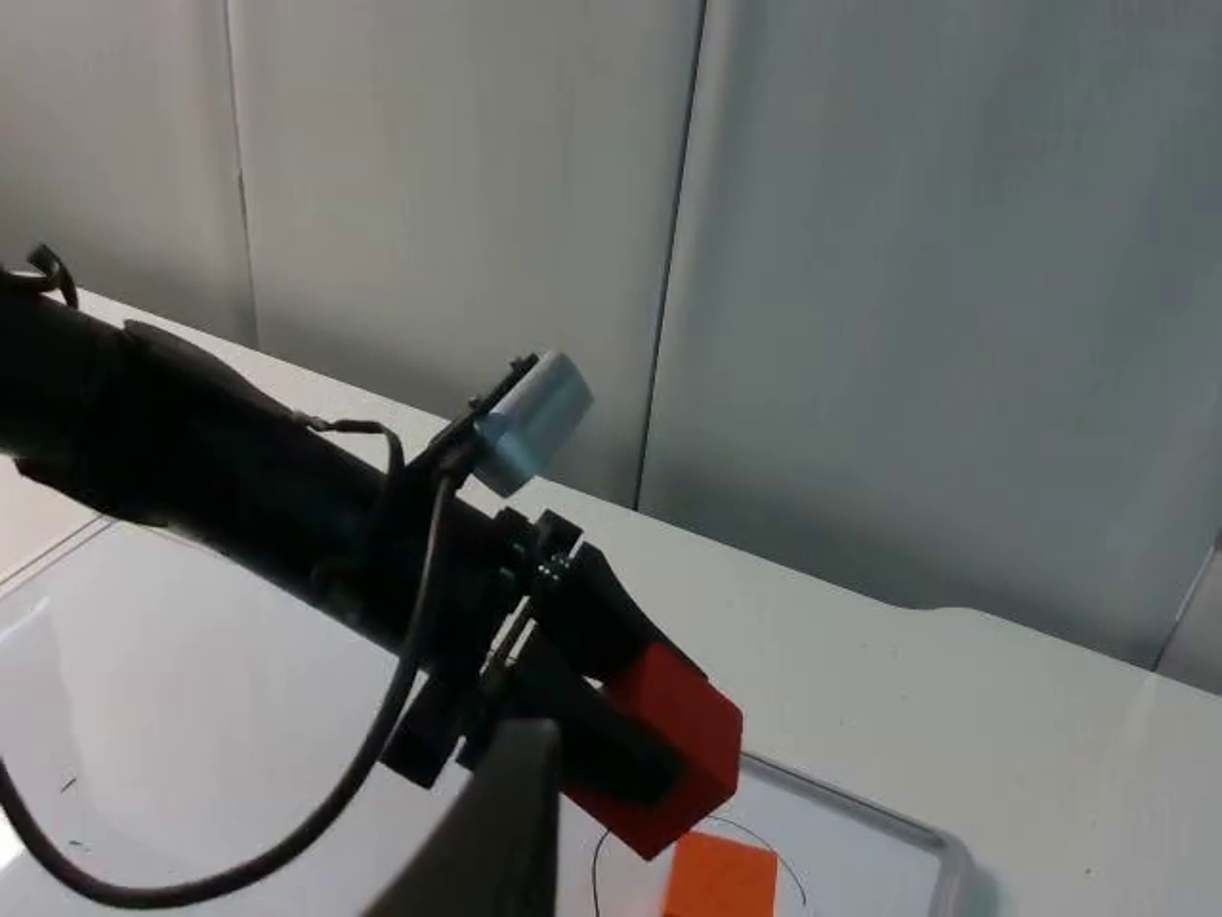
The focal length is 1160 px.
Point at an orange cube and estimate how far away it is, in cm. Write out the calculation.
Location: (722, 877)
Edges: (671, 874), (776, 874)
Size in the image = 776 - 671 = 105 px
Real size ≈ 4.8 cm
Distance = focal length · real size / size in the image = 1160 · 4.8 / 105 = 53.0 cm
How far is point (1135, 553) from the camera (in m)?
0.773
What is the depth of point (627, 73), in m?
0.766
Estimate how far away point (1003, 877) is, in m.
0.629
